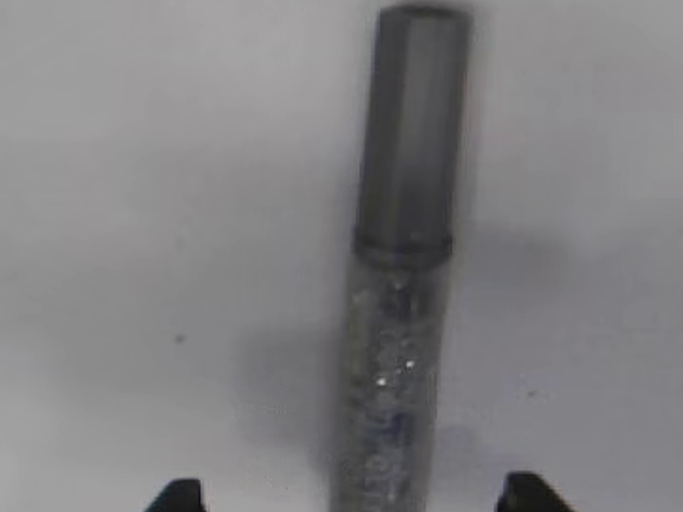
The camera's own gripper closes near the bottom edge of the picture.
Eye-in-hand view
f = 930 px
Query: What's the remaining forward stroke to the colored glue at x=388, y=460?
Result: 0.015 meters.
